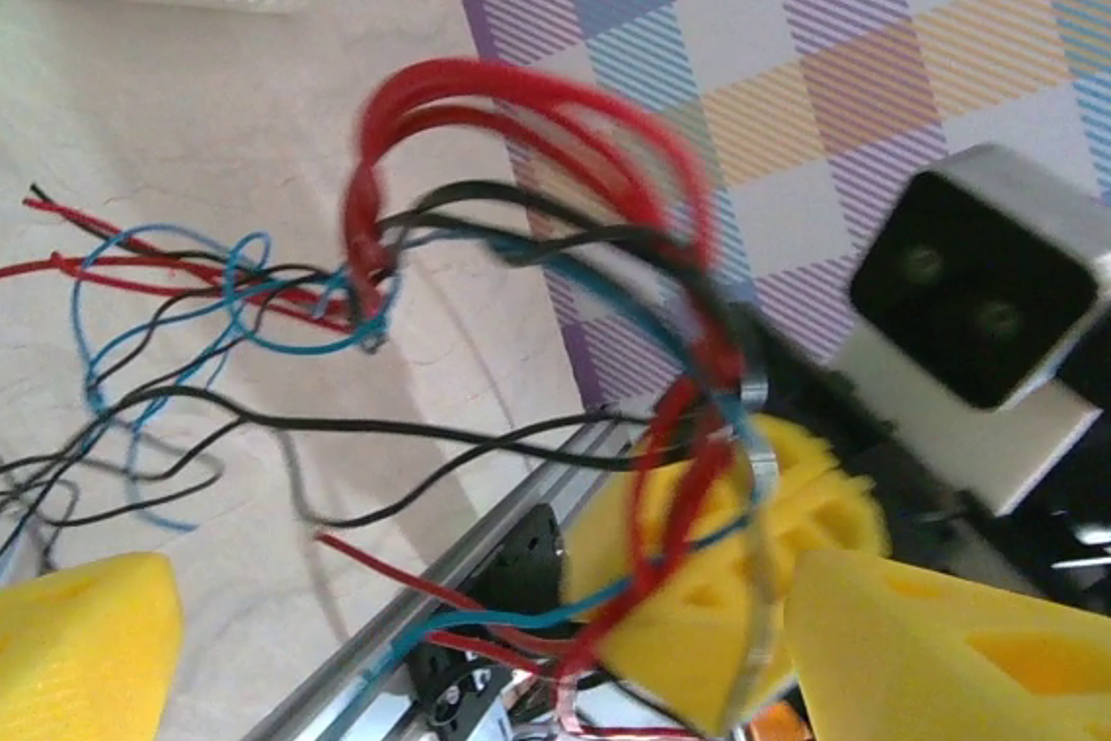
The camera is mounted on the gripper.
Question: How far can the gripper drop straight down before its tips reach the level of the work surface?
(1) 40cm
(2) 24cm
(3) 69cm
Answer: (2)

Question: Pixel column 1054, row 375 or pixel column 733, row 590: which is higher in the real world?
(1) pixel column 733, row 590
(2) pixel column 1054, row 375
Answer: (2)

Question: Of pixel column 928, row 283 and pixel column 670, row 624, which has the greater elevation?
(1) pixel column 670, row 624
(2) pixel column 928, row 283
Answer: (2)

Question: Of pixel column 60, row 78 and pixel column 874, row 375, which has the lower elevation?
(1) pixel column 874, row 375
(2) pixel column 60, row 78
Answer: (2)

